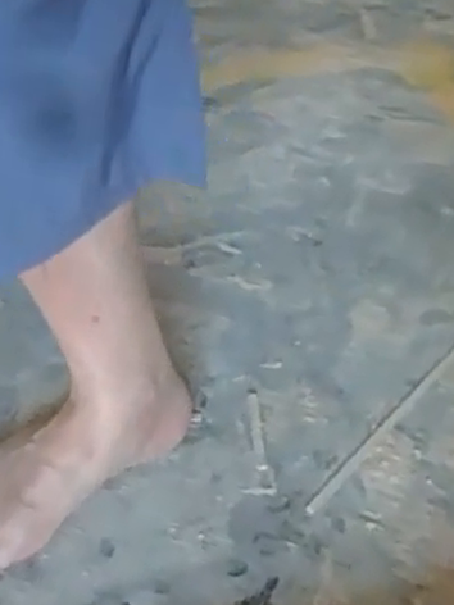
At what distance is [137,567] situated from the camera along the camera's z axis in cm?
64.3

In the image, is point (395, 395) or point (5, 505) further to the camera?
point (395, 395)

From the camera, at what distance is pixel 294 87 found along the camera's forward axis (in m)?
1.281

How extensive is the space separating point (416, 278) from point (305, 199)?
0.178m

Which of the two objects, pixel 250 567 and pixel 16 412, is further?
pixel 16 412

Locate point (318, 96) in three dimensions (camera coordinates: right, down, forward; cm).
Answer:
(12.0, -27.5, 124.1)

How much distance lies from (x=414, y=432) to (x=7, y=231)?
439mm

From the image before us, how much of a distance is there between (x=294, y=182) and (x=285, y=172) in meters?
0.028

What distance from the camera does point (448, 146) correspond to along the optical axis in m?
1.144

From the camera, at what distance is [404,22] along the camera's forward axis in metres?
1.462

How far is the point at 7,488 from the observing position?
25.42 inches

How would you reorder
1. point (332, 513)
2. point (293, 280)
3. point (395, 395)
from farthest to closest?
point (293, 280), point (395, 395), point (332, 513)

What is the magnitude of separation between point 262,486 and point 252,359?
0.158 metres

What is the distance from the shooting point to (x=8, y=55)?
0.418 m

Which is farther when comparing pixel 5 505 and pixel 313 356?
pixel 313 356

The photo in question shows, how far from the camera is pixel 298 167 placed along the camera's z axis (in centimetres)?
111.0

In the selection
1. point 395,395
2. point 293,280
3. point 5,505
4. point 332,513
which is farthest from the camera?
point 293,280

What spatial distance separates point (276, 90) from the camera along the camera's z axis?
128.2 centimetres

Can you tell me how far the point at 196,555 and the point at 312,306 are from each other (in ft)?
1.077

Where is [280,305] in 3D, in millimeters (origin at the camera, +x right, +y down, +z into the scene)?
(53, 5, 899)

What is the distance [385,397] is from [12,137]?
0.475m

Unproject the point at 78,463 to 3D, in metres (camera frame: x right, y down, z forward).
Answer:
(-0.114, 0.125, 0.652)

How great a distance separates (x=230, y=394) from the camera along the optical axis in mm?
795
